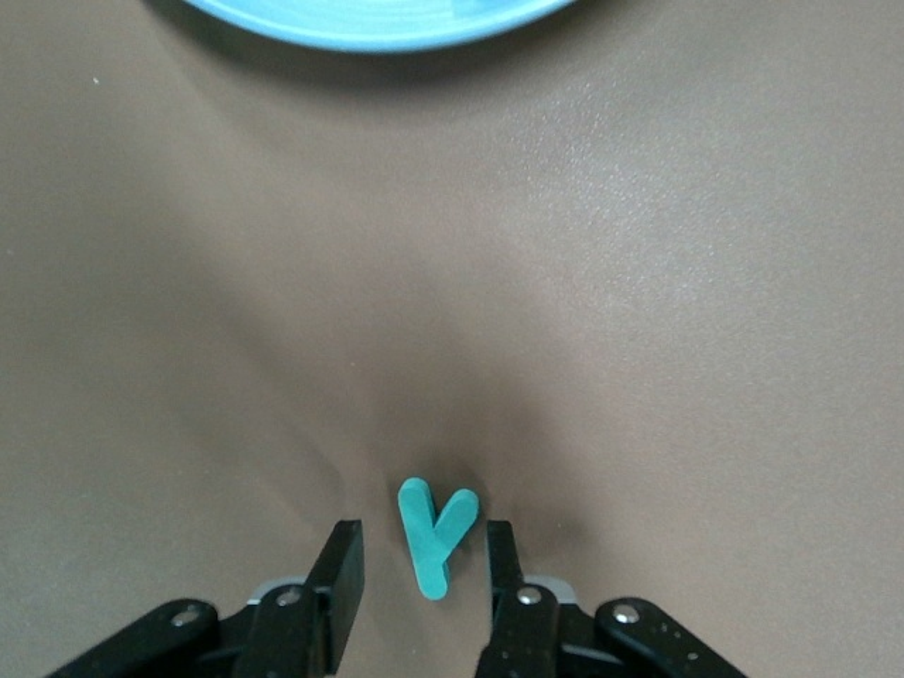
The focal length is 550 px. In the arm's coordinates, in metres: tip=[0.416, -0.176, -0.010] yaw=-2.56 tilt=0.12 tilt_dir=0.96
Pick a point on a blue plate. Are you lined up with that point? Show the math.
Blue plate: pixel (328, 24)
Spot straight below the gripper: (422, 552)
Error right in the picture ≈ -0.016 m
Error up in the picture ≈ 0.142 m
Picture right, in the arm's axes = (cos(yaw), sin(yaw)) = (cos(-2.56), sin(-2.56)) = (-0.836, -0.549)
Picture up, in the arm's axes = (-sin(yaw), cos(yaw)) = (0.549, -0.836)
Move = error right · picture right + error up · picture up = -0.016 · (-0.836, -0.549) + 0.142 · (0.549, -0.836) = (0.091, -0.110) m
Target = tip + move = (0.416, -0.176) + (0.091, -0.110) = (0.507, -0.286) m
Length of the move = √(0.091² + (-0.110)²) = 0.143 m
Lined up (within 0.02 m)? 0.143 ≥ 0.02, so no
